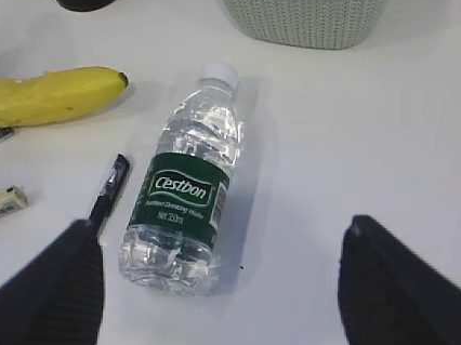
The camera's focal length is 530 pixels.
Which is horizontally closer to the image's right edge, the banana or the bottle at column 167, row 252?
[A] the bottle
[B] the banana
A
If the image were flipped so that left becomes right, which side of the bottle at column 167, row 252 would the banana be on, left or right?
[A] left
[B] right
B
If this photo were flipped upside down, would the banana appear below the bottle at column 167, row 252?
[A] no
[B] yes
B
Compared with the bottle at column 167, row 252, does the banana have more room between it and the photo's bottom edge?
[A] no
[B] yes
B
